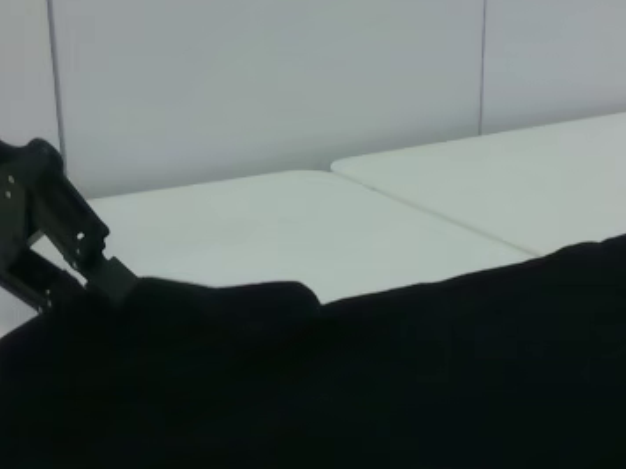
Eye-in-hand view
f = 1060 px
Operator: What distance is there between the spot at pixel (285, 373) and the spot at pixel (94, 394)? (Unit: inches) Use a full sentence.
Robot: The spot at pixel (285, 373) and the spot at pixel (94, 394) sit about 3 in from each other.
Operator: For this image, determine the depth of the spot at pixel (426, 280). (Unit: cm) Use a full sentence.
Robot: In this image, the depth of the spot at pixel (426, 280) is roughly 62 cm.
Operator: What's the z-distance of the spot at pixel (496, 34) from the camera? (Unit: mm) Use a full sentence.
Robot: From where the picture was taken, the spot at pixel (496, 34) is about 955 mm away.
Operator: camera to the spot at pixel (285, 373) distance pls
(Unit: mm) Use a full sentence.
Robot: The estimated depth of the spot at pixel (285, 373) from the camera is 488 mm.
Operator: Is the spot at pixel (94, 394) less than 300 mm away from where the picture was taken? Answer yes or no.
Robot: no
